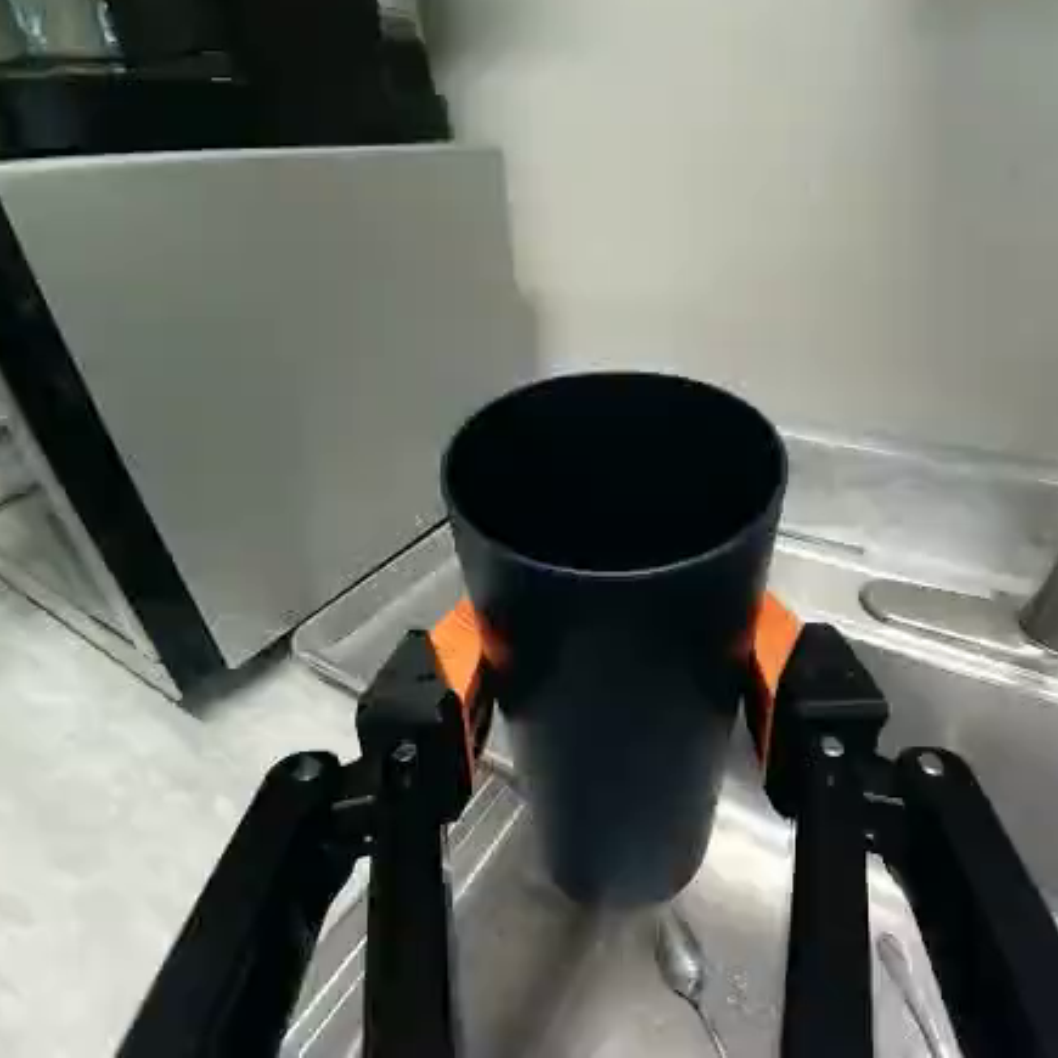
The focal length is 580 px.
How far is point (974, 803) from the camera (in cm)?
11.0
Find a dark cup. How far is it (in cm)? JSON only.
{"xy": [609, 497], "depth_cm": 17.7}
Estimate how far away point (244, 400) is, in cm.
33.9
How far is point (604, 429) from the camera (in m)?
0.168
